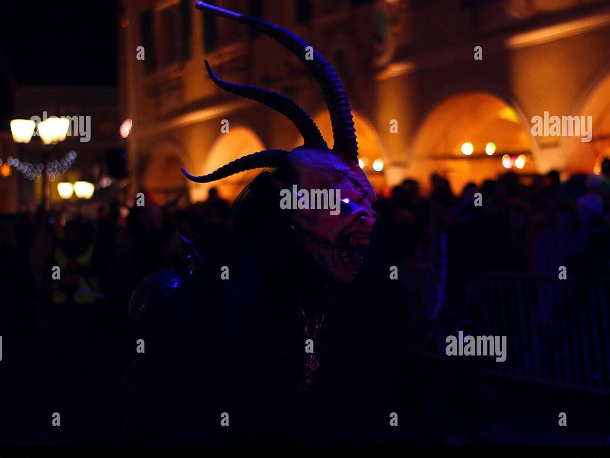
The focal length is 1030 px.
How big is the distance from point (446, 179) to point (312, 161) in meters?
6.77

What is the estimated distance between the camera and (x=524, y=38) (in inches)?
543

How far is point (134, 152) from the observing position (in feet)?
91.6

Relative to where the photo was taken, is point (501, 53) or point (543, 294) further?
point (501, 53)

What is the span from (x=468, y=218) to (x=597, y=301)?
1232mm

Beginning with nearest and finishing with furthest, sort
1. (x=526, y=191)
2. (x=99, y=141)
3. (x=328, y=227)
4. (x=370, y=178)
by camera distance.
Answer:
(x=328, y=227), (x=526, y=191), (x=370, y=178), (x=99, y=141)

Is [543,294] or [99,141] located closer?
[543,294]

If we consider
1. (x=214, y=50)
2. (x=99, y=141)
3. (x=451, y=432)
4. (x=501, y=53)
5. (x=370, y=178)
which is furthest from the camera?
(x=99, y=141)

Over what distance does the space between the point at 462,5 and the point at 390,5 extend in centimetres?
194

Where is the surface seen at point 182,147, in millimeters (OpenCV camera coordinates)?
(-2957, -1962, 24666)

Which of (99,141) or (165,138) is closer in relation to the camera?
(165,138)

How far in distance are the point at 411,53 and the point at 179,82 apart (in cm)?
946

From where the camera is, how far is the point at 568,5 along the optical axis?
13.0 meters

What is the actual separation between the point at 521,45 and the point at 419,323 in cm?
666

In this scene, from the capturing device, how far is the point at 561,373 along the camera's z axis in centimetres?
765

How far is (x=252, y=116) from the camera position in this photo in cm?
2083

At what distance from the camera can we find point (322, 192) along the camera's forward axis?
299cm

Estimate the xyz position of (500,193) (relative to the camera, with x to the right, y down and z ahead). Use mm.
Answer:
(1746, -317, 9147)

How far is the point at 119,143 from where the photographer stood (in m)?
44.0

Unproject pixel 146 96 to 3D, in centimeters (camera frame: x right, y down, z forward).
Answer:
(-412, -346, 2670)

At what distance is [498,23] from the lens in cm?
1424

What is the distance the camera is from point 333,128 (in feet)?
10.5

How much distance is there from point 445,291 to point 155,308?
495 cm
